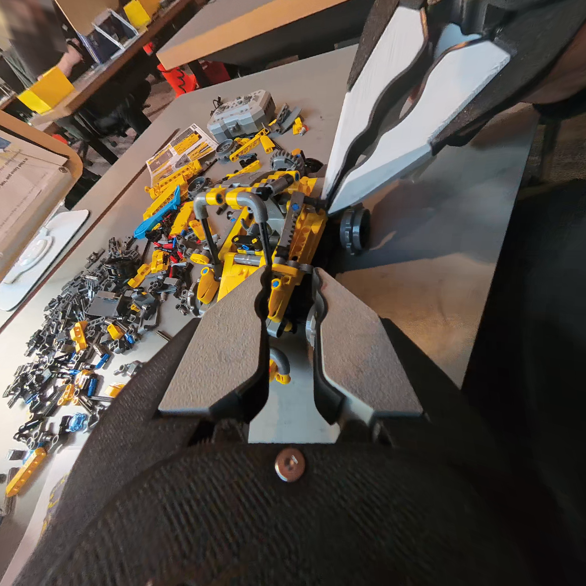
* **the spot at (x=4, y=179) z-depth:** 0.382m.
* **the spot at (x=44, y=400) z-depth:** 0.265m.
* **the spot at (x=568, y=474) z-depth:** 0.112m.
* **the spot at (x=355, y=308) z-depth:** 0.100m.
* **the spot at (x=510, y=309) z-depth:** 0.151m.
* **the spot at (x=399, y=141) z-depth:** 0.130m.
